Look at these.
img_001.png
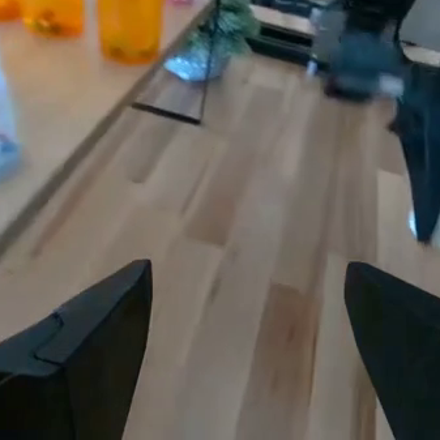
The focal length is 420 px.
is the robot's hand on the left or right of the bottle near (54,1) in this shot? Right.
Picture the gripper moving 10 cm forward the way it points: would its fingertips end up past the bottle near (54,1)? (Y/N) N.
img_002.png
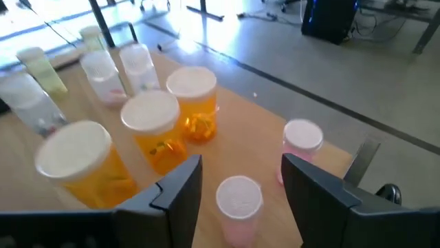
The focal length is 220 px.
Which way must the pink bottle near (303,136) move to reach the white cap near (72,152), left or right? Left.
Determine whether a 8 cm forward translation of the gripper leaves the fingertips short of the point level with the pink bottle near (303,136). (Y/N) N.
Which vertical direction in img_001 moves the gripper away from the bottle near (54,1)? Down.
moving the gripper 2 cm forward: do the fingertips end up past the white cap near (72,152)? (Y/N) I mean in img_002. N.
